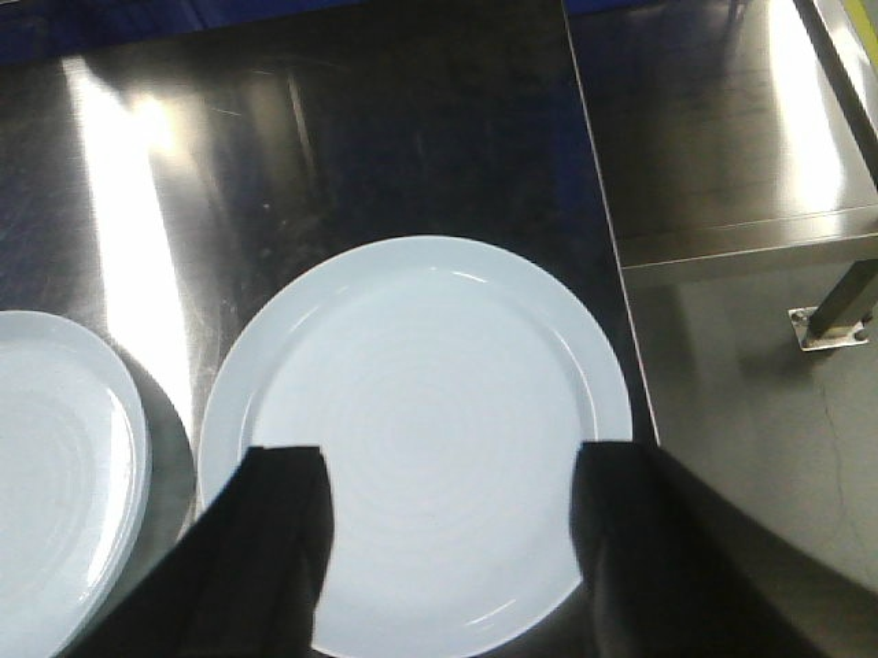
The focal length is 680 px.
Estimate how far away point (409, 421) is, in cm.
30.7
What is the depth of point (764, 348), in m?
1.130
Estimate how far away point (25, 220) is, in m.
0.406
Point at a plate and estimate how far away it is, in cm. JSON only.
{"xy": [446, 373], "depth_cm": 31.5}
